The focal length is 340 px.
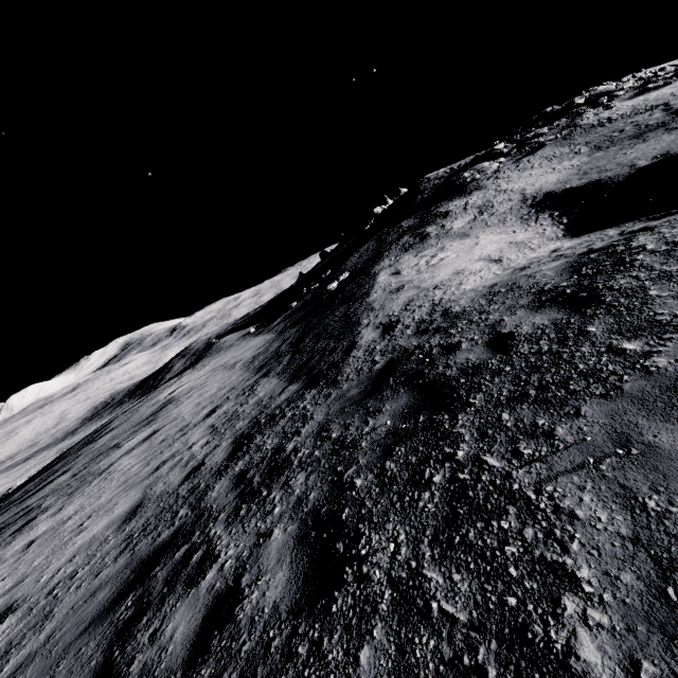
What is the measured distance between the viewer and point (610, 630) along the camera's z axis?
55.7 inches

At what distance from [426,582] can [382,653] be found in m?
0.43

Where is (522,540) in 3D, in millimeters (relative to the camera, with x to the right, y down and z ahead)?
(1057, 1160, 1949)

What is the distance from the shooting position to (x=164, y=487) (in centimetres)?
648

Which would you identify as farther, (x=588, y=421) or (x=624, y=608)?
(x=588, y=421)

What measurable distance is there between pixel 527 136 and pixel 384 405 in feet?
100

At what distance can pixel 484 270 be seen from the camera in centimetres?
884

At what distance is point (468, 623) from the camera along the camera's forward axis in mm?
1729

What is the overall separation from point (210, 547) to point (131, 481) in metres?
5.24

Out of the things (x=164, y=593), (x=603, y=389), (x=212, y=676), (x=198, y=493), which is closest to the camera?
(x=212, y=676)

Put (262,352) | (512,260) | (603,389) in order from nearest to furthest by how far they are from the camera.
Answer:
(603,389) → (512,260) → (262,352)

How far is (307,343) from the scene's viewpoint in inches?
460

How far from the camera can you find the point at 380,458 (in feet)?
11.5

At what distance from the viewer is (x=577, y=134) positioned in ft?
70.3

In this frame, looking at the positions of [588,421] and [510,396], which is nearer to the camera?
[588,421]

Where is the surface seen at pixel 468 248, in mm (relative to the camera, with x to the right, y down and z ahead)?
(4773, -3331, 12469)

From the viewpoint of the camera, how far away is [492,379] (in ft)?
12.0

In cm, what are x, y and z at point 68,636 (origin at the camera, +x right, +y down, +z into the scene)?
(-293, 322, 367)

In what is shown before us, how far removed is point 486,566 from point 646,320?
275cm

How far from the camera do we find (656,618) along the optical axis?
54.1 inches

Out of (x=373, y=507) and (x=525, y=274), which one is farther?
(x=525, y=274)

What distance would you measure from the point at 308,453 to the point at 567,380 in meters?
3.11

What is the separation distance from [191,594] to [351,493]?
1.78 m
